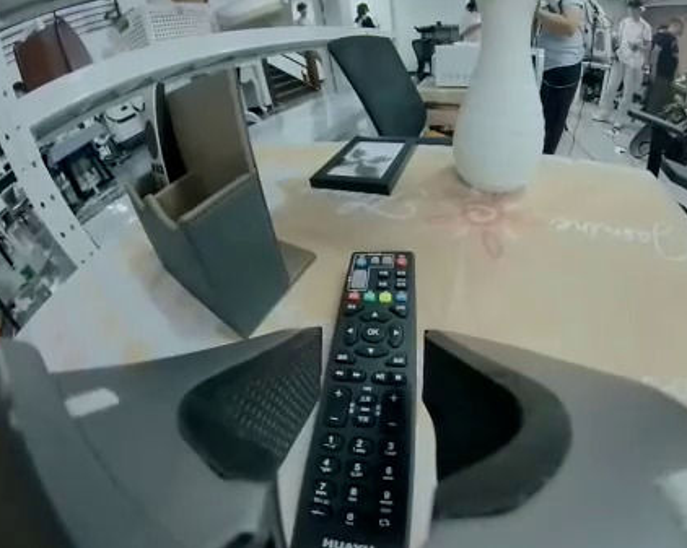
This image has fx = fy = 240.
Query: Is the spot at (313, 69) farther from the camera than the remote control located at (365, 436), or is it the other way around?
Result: The spot at (313, 69), by depth.
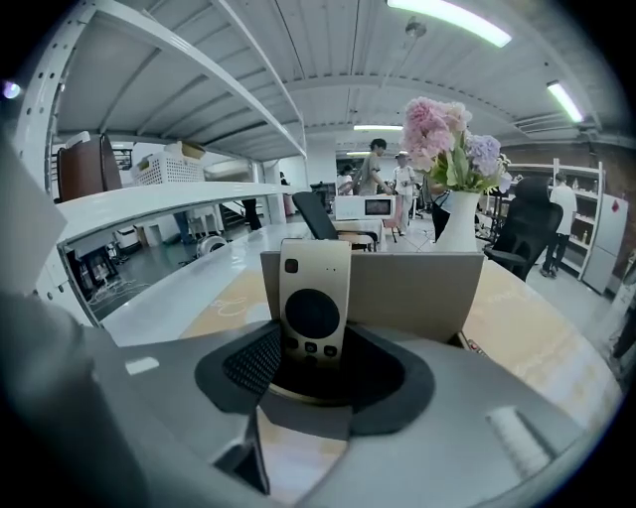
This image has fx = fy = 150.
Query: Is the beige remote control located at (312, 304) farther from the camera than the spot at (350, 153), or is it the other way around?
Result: The spot at (350, 153), by depth.
